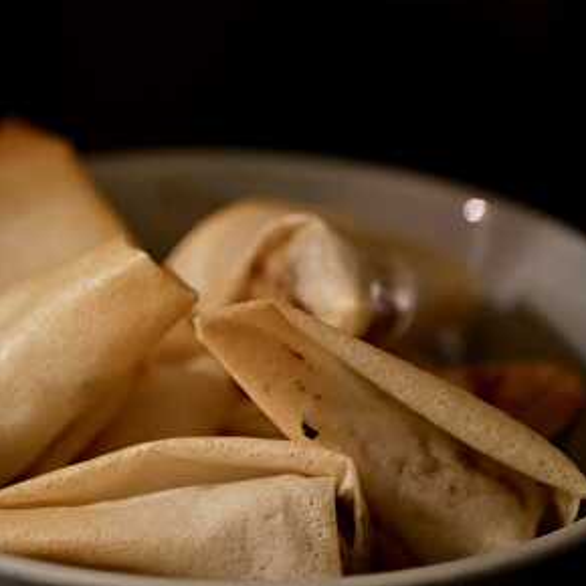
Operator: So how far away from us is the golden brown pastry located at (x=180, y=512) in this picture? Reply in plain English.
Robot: 38.0 centimeters.
